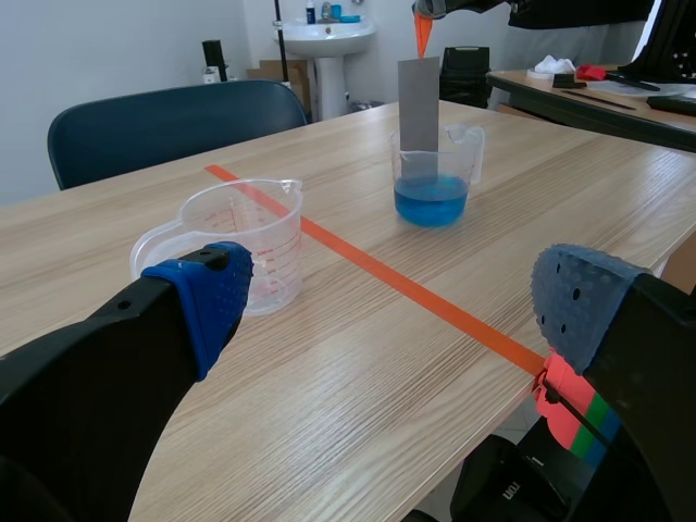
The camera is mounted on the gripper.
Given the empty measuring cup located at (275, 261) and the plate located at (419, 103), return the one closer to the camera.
empty measuring cup

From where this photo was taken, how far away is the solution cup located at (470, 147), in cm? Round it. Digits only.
42

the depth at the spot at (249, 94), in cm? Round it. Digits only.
78

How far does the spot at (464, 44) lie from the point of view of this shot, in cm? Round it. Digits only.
236

